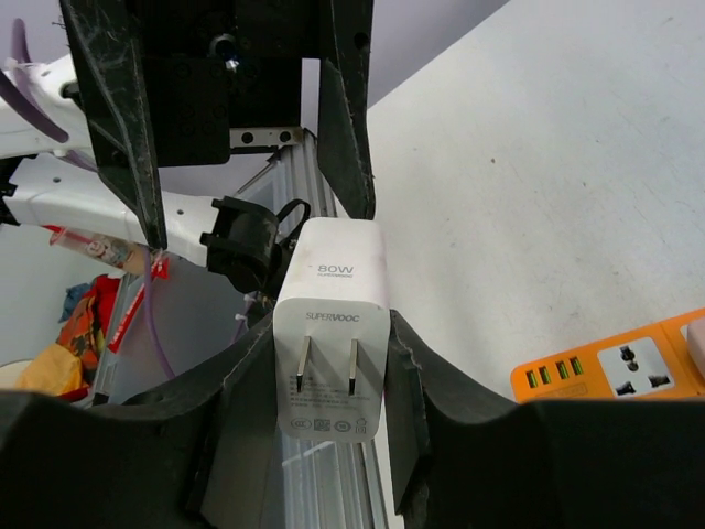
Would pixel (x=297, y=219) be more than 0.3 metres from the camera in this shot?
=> yes
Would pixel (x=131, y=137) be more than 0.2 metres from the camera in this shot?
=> no
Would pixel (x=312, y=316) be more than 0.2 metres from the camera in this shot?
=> no
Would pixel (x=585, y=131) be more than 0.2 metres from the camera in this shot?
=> yes
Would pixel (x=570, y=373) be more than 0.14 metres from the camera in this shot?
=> yes
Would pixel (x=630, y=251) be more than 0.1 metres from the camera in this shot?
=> yes
